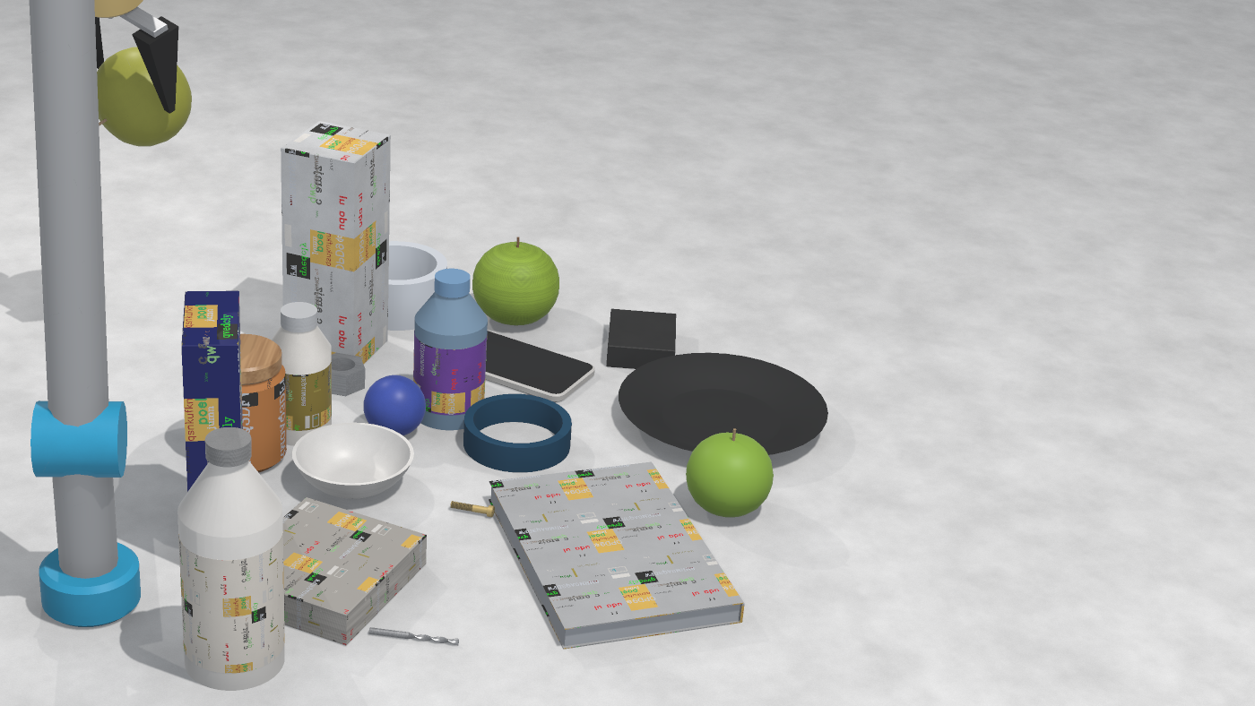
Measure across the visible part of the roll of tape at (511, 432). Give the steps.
True size: about 8.9 cm
Edge pixels: (463, 430), (570, 436)
Size in pixels = sqrt((570 - 463)^2 + (436 - 430)^2) = 107 px
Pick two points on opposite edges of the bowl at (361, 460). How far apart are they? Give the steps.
True size: about 9.5 cm
Edge pixels: (294, 460), (411, 460)
Size in pixels = 411 - 294 = 117 px
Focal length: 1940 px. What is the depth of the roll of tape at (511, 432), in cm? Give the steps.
Distance from the camera = focal length * true size / size in pixels = 1940 * 8.9 / 107 = 161.4 cm
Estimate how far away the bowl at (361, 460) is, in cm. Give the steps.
Distance from the camera = focal length * true size / size in pixels = 1940 * 9.5 / 117 = 157.5 cm
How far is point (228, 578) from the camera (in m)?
1.29
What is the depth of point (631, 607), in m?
1.43
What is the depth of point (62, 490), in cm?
135.0
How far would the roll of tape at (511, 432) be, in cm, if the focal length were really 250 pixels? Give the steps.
Distance from the camera = focal length * true size / size in pixels = 250 * 8.9 / 107 = 20.8 cm
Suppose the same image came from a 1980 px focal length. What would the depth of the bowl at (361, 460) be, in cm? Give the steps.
Distance from the camera = focal length * true size / size in pixels = 1980 * 9.5 / 117 = 160.8 cm
